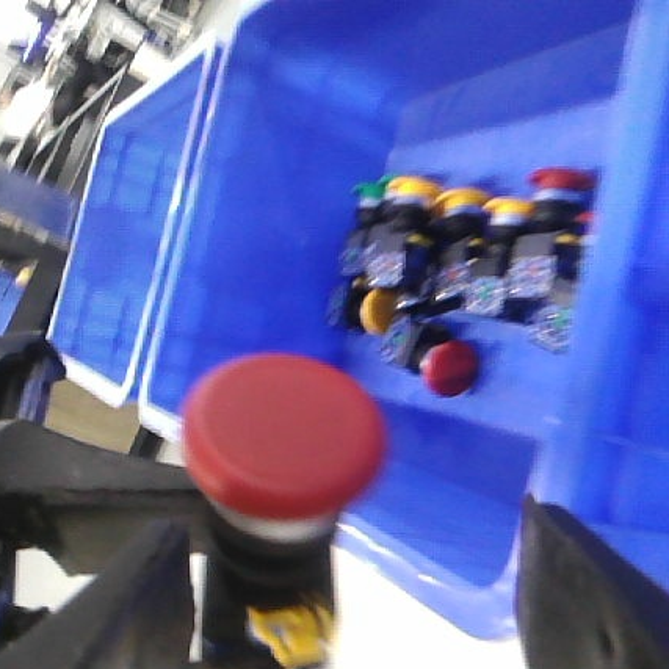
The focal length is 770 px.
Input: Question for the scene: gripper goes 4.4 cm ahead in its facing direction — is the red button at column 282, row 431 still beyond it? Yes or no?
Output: No.
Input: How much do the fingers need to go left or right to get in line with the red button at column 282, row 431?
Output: Left 13 mm.
